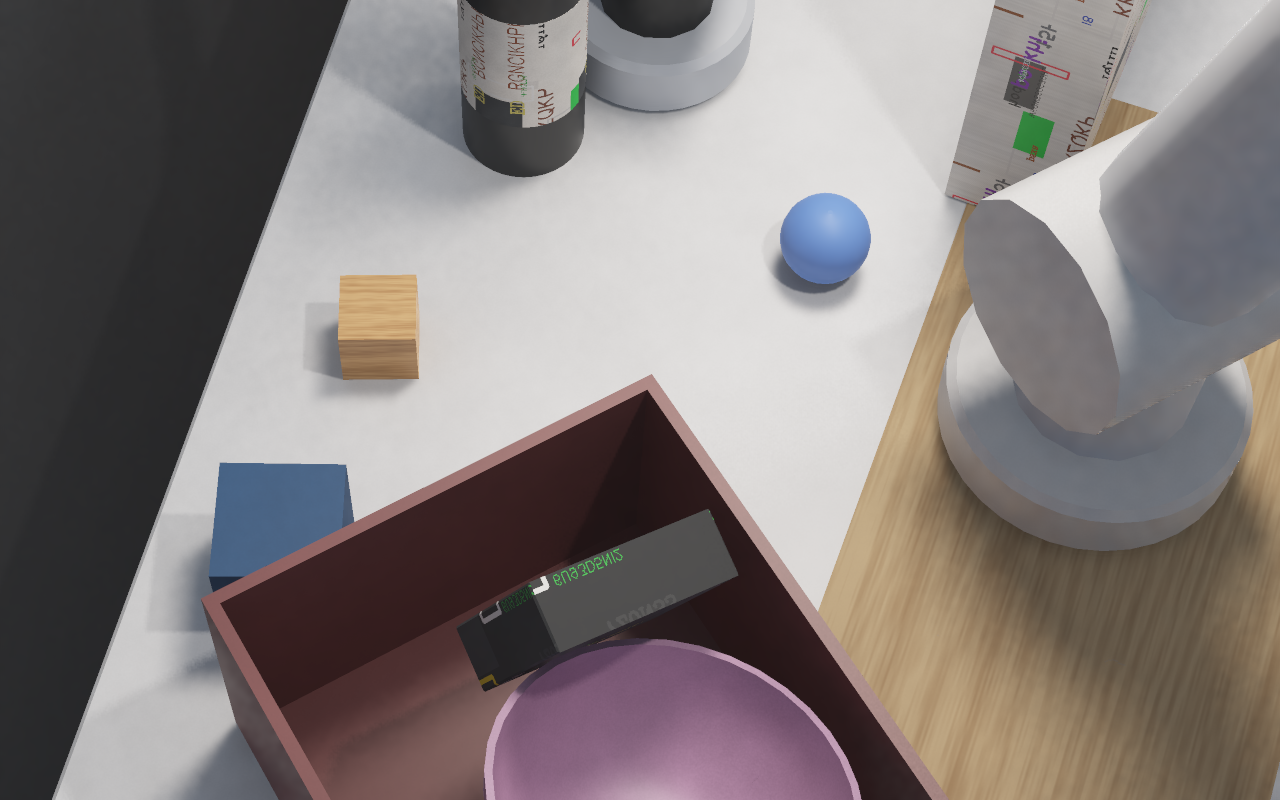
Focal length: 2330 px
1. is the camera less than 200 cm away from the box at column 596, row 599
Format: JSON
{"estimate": true}
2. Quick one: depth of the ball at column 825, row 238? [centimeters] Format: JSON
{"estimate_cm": 107.7}
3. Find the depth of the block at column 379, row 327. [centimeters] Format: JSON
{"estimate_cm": 104.8}
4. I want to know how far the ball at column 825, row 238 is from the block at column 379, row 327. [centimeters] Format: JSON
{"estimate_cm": 20.9}
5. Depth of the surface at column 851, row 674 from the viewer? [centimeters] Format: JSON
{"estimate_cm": 87.7}
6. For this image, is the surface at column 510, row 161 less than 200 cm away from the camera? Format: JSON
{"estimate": true}
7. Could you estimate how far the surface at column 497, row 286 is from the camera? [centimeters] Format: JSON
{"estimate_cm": 110.3}
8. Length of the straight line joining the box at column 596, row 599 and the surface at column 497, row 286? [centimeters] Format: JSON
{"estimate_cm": 29.4}
